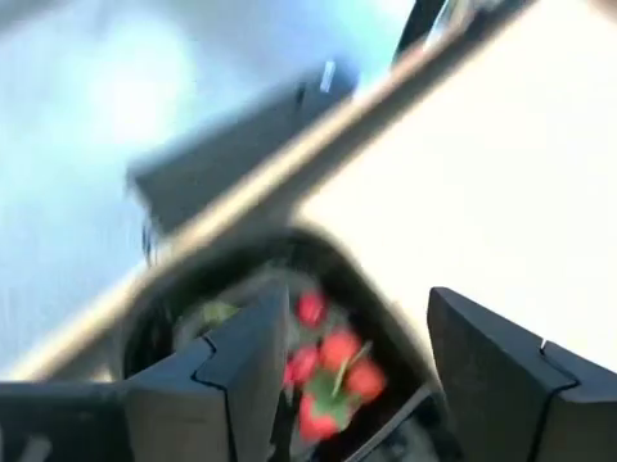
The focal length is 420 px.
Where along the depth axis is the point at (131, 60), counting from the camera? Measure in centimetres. roughly 128.7 centimetres
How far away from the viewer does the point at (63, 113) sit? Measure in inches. roughly 47.6 inches
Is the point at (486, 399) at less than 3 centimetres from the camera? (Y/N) N
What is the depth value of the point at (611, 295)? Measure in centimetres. roughly 29.1 centimetres
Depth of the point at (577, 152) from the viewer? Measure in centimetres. roughly 32.4 centimetres
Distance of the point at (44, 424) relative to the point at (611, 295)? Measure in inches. roughly 13.9 inches
